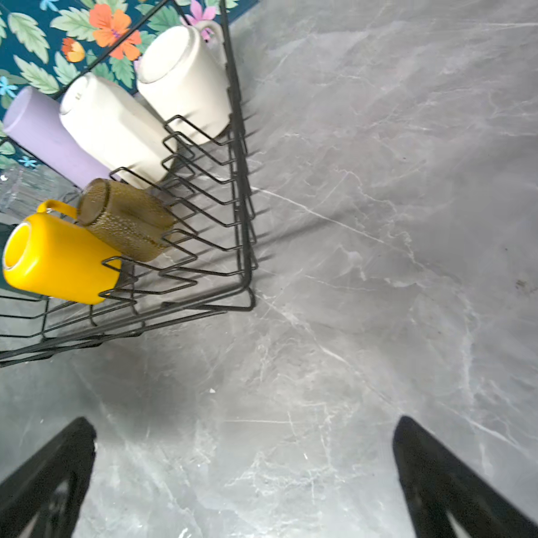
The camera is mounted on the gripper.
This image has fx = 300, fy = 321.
end effector tip to the yellow mug distance	11.4 in
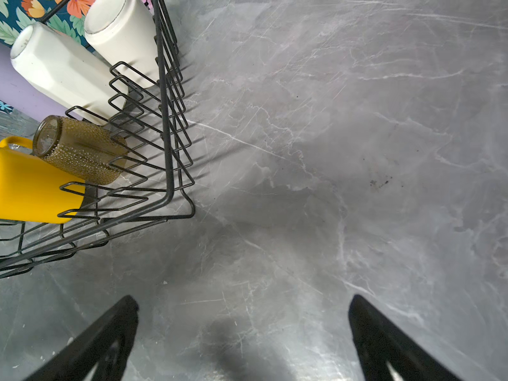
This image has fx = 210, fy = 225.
end effector tip to the yellow mug distance	12.0 in
